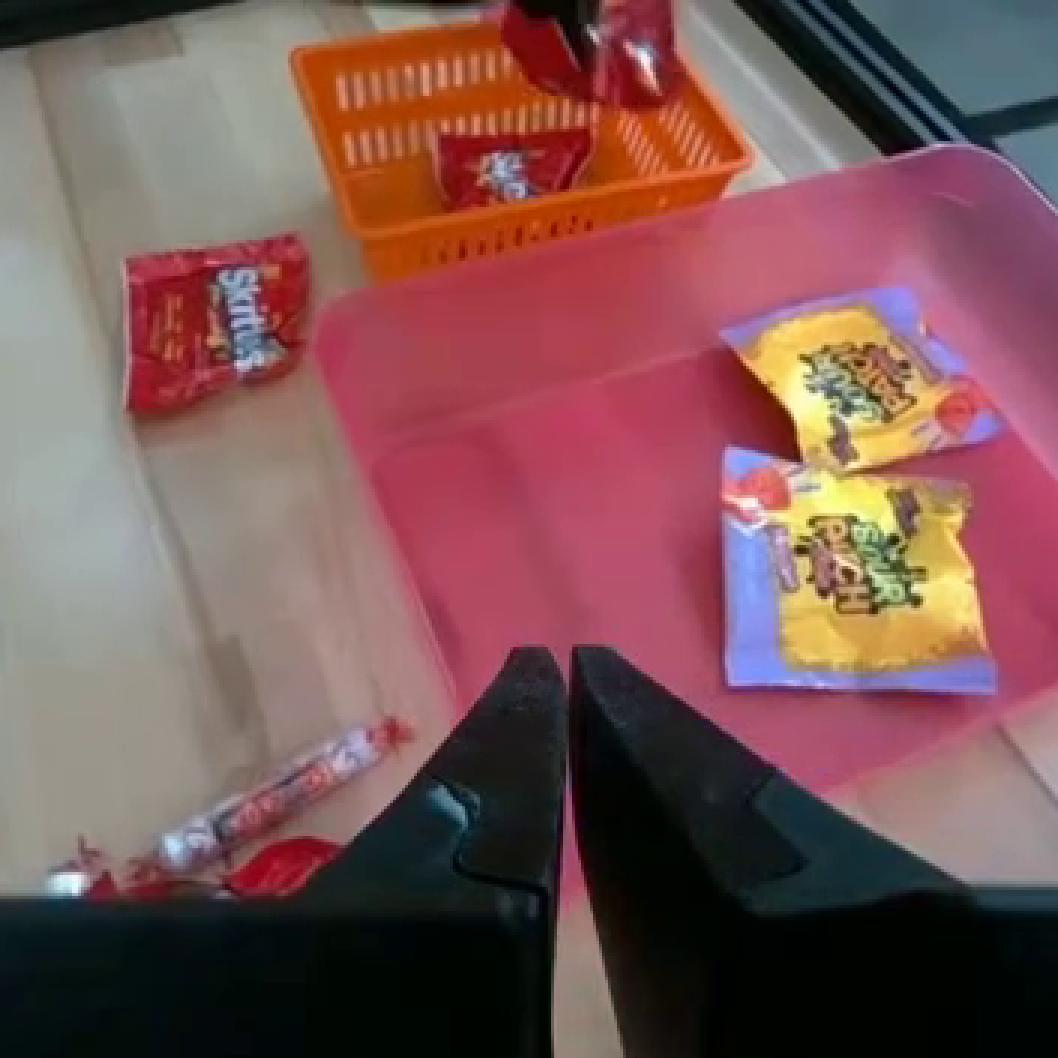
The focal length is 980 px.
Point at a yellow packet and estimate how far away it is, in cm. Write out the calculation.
Location: (852, 615)
Opposite edges: (726, 569), (972, 569)
Size in the image = 972 − 726 = 246 px
True size ≈ 7.9 cm
Distance = focal length × true size ÷ size in the image = 980 × 7.9 ÷ 246 = 31.5 cm
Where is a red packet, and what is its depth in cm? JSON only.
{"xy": [214, 298], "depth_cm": 37.3}
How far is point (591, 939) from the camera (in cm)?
26.5
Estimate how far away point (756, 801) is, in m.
0.071
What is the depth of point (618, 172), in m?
0.432
